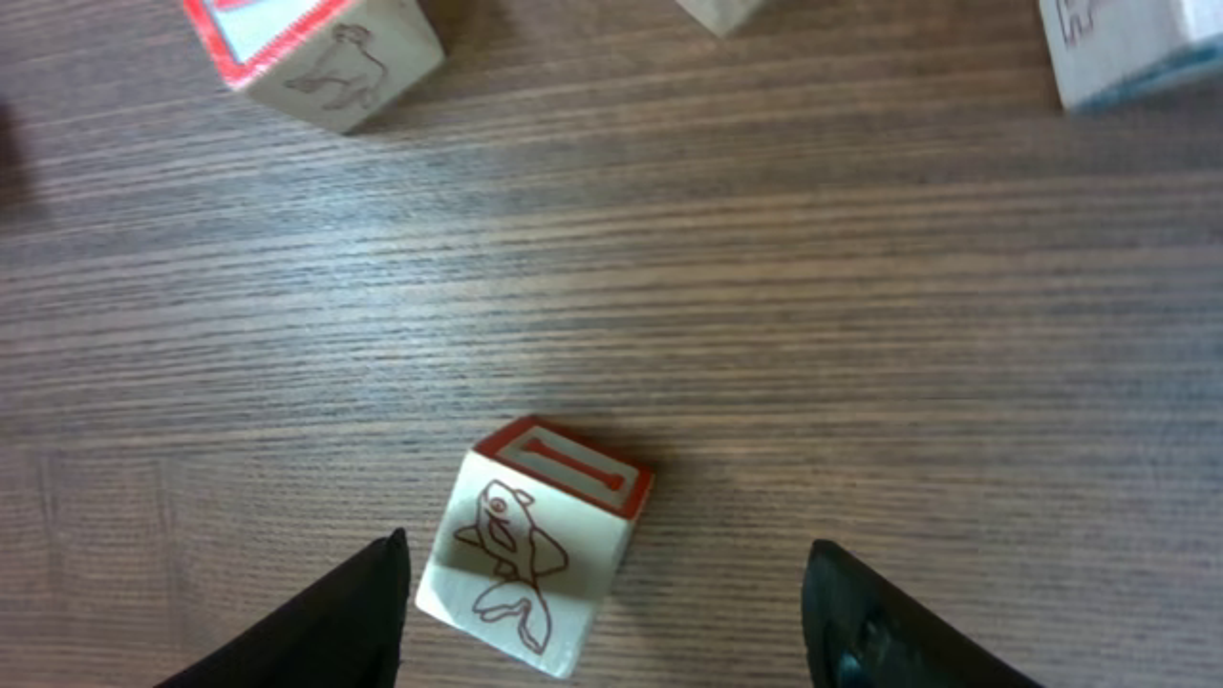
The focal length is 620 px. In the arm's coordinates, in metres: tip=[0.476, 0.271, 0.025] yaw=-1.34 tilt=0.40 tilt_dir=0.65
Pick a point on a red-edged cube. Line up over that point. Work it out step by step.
Red-edged cube: pixel (545, 545)
Spot straight below the gripper: (606, 565)
Error right in the picture ≈ -0.010 m
Error up in the picture ≈ 0.002 m
Picture right, in the arm's axes = (cos(yaw), sin(yaw)) = (cos(-1.34), sin(-1.34)) = (0.229, -0.973)
Picture up, in the arm's axes = (-sin(yaw), cos(yaw)) = (0.973, 0.229)
Move = error right × picture right + error up × picture up = -0.010 × (0.229, -0.973) + 0.002 × (0.973, 0.229) = (0.000, 0.010) m
Target = tip + move = (0.476, 0.271) + (0.000, 0.010) = (0.476, 0.281) m
Distance to move = √(0.000² + 0.010²) = 0.010 m
Lined up before moving (within 0.02 m)? 0.010 < 0.02, so yes
